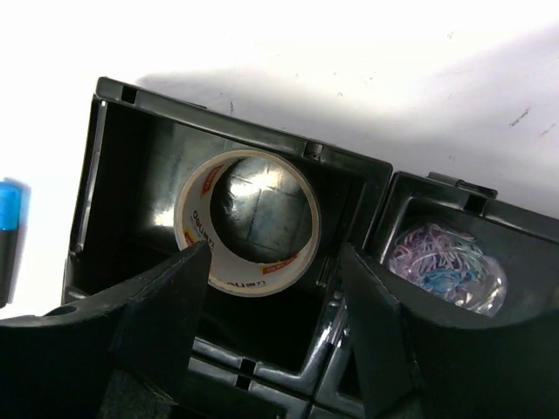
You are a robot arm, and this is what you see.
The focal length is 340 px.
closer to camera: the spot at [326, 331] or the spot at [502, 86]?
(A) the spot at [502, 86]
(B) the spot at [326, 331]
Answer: B
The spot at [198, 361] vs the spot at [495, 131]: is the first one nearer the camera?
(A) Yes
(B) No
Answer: A
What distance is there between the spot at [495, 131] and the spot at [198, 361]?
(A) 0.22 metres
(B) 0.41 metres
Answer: A
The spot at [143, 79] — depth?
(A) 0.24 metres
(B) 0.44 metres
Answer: A
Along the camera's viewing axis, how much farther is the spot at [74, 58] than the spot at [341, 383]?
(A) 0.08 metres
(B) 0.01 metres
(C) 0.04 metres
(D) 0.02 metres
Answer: A
